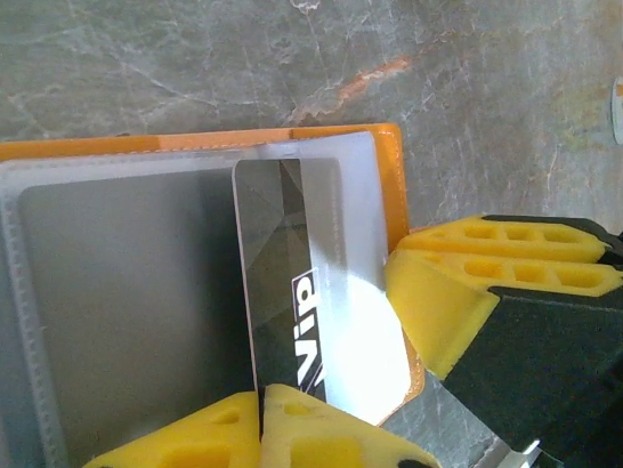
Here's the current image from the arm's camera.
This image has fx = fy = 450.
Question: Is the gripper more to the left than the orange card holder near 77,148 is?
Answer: No.

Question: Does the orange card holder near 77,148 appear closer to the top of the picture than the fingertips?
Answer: Yes.

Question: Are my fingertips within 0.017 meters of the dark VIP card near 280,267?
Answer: No.

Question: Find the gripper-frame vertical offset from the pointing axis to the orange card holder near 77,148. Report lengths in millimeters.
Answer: Up: 51 millimeters.

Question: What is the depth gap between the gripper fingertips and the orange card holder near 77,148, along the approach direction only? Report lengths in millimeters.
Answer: 18 millimeters.

